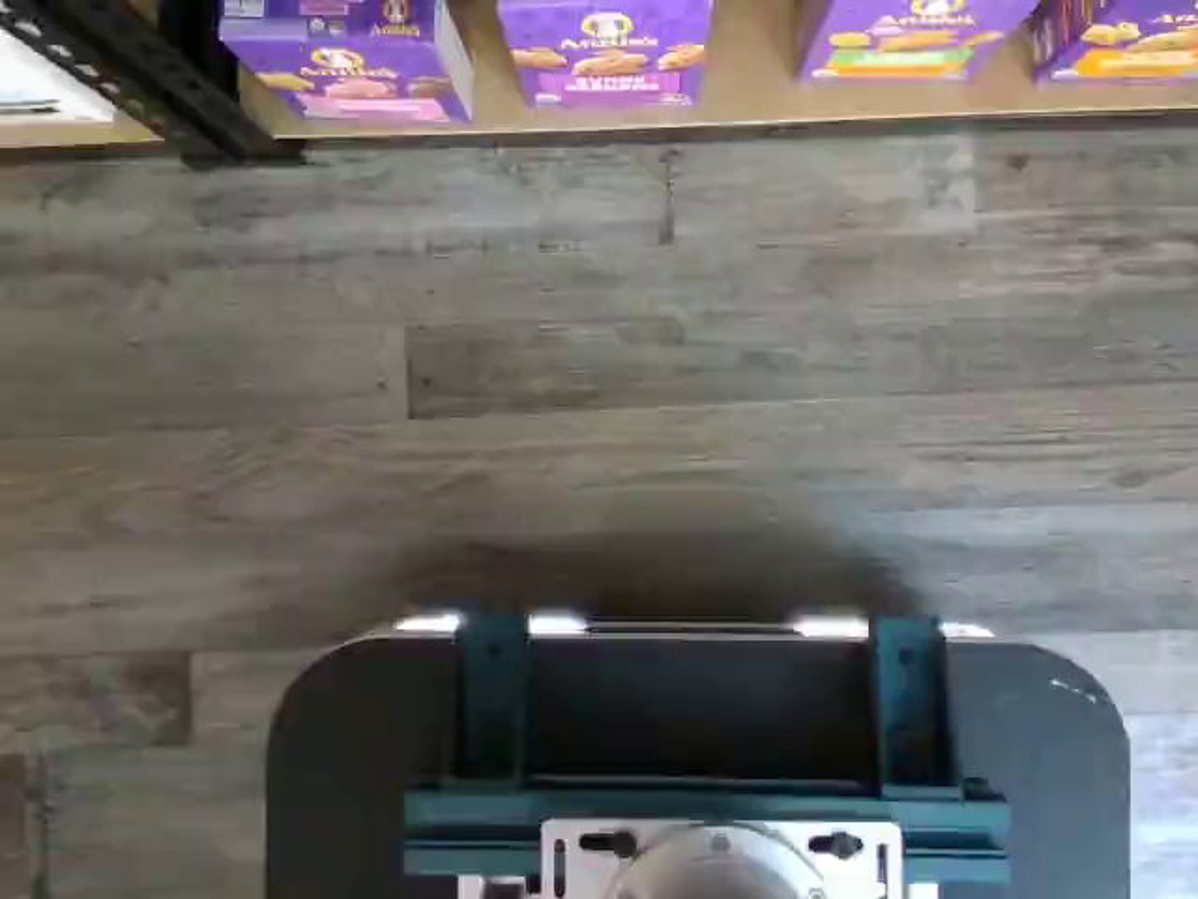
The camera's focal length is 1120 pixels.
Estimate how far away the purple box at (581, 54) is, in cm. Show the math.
Physical size: about 13.8 cm
Edges: (511, 54), (704, 54)
Apparent size = 704 - 511 = 193 px
Distance from the camera = focal length * physical size / apparent size = 1120 * 13.8 / 193 = 80.1 cm
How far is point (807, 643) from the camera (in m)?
0.658
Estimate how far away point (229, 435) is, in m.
1.003
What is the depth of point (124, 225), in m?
1.007
